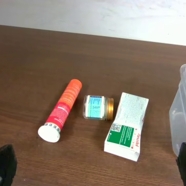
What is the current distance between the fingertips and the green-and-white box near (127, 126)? around 0.171 meters
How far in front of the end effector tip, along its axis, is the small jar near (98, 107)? around 0.173 meters
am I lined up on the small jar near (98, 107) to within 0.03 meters no
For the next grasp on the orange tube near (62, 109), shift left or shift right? left
